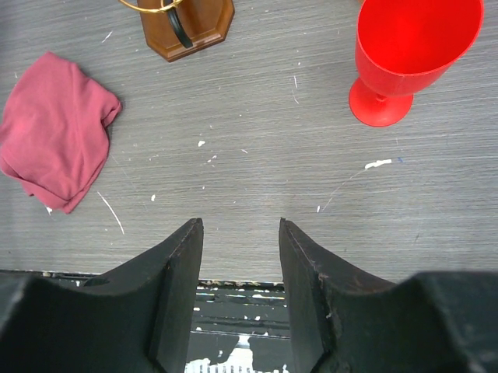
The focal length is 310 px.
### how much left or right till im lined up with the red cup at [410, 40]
right: 16.0 cm

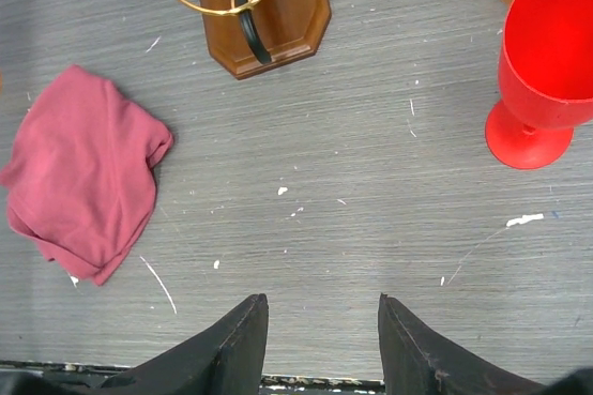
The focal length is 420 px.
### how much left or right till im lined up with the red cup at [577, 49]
right: 17.4 cm

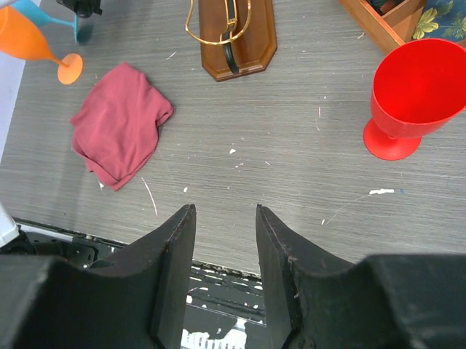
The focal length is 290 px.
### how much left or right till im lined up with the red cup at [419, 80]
right: 21.1 cm

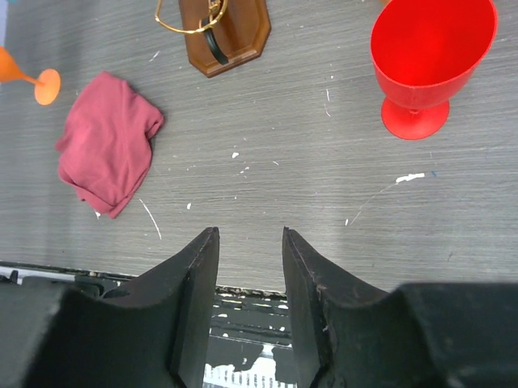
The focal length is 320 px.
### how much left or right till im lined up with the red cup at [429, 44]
right: 16.5 cm

